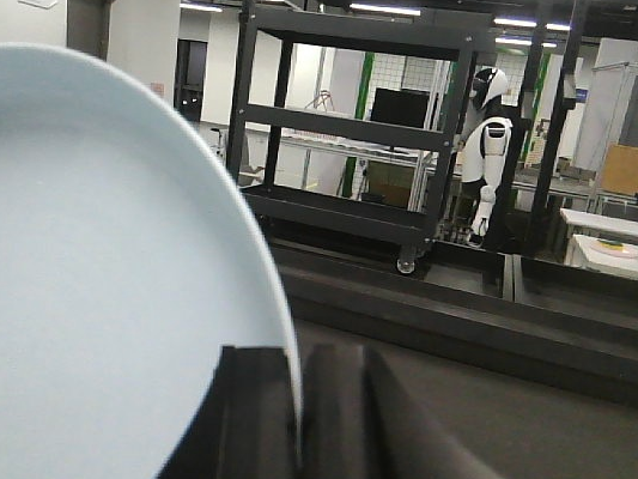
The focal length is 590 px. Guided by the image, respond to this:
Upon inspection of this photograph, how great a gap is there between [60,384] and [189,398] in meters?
0.038

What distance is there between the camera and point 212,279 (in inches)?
5.89

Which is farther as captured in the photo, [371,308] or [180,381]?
[371,308]

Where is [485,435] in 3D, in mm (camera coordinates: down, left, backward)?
(265, -225, -825)

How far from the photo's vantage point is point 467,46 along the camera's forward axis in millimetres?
1751

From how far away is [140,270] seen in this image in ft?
0.514

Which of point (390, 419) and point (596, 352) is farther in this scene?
point (596, 352)

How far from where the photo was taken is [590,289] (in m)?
1.820

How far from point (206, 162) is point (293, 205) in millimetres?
1721

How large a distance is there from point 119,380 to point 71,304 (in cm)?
2.5

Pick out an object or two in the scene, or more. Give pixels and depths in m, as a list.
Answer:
- black wheeled rack (354, 129): 1.880 m
- white plate (68, 315): 0.161 m

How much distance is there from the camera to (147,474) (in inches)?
5.99

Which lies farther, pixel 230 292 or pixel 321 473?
pixel 230 292

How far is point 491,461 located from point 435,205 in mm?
1031

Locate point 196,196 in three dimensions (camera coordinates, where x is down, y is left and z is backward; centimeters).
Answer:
(-1.1, 3.1, -14.9)

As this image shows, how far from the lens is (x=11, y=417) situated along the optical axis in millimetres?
162

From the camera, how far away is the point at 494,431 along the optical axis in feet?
2.754

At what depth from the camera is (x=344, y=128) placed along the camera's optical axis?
188.0 centimetres
